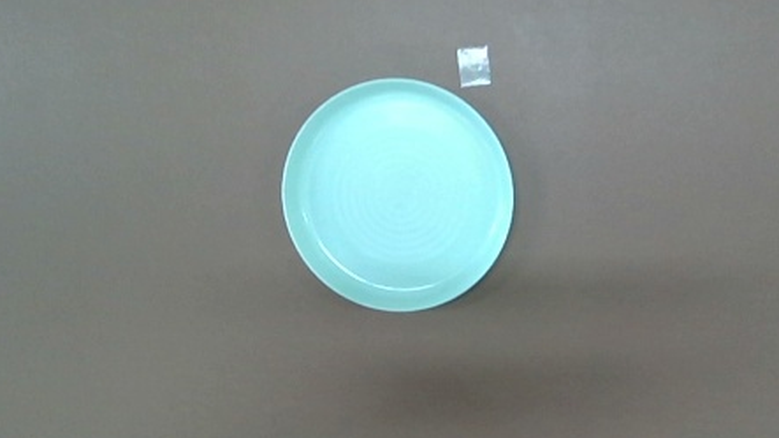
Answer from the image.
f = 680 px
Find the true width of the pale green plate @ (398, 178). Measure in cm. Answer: 18.5 cm
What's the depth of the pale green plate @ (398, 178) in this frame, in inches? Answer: 21.8 in
